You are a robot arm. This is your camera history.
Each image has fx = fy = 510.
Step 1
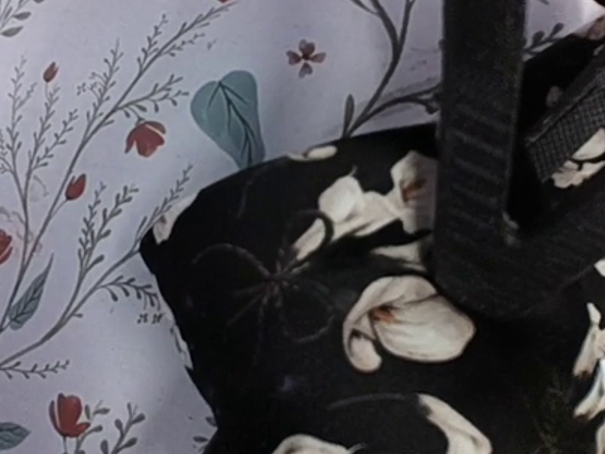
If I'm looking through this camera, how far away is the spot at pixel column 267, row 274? 0.077 metres
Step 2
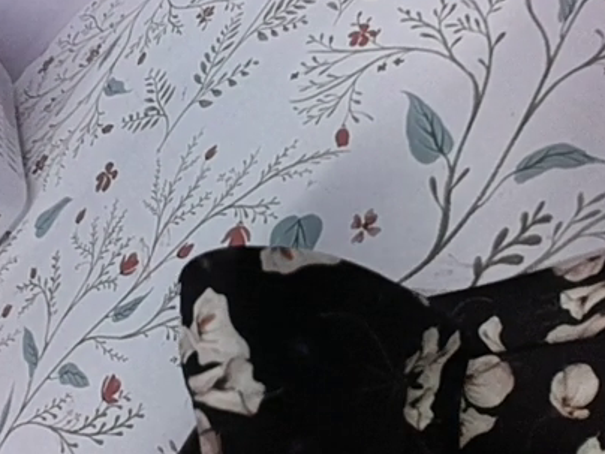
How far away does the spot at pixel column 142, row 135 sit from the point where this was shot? 0.244 metres
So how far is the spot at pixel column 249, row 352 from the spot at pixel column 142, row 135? 0.194 metres
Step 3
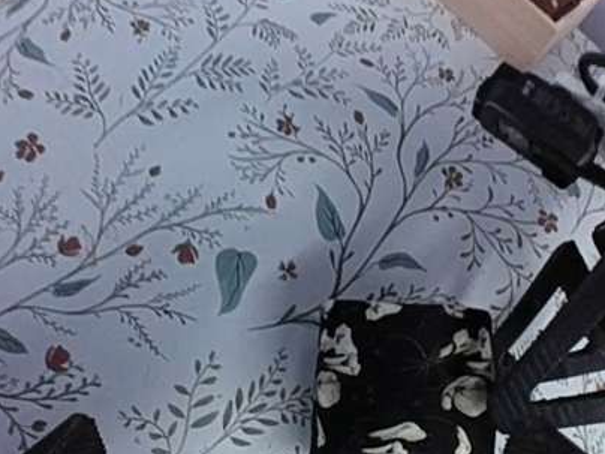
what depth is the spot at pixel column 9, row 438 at 0.178 metres
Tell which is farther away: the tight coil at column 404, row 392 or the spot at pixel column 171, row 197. The spot at pixel column 171, row 197
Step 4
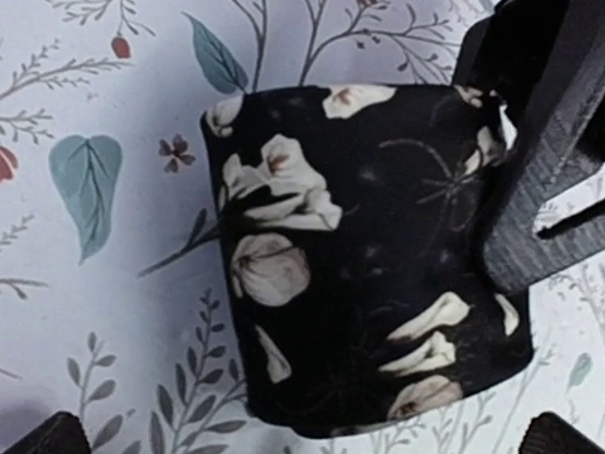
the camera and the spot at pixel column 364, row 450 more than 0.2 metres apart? No
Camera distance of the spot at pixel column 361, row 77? 0.186 metres
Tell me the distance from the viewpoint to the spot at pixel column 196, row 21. 0.156 metres
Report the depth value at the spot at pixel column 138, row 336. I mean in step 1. 0.121 metres
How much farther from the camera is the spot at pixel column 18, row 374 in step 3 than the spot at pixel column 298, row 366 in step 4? 0.093 metres
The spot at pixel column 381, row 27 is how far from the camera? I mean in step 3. 0.351 metres
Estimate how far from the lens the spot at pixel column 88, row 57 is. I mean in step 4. 0.133 metres
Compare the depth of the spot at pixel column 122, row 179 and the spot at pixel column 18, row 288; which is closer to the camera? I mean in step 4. The spot at pixel column 18, row 288
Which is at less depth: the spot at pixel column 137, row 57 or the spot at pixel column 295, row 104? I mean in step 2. The spot at pixel column 295, row 104
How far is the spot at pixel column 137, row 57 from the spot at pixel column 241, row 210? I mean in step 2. 0.157 metres
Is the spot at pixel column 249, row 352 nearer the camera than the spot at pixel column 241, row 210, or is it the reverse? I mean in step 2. The spot at pixel column 249, row 352
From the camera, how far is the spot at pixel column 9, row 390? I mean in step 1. 0.120 metres
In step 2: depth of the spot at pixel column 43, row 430 0.192 metres
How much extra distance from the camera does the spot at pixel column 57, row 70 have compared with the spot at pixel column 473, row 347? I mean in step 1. 0.077 metres
